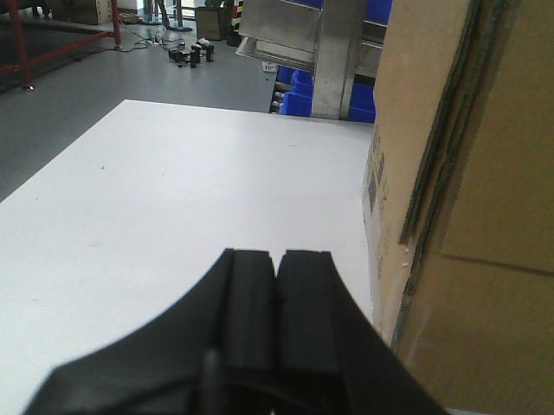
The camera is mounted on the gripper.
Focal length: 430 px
shallower of the point at 27,258 and the white tabletop at 191,198:
The point at 27,258.
distance to the point at 363,151 minus distance to the point at 395,21:
9.7 inches.
the point at 494,86 observed depth:
6.2 inches.
sensor-to-point at 452,340 distance:
9.0 inches.
estimated depth of the point at 393,28:
14.3 inches.
the point at 523,91 z-depth:
6.2 inches.
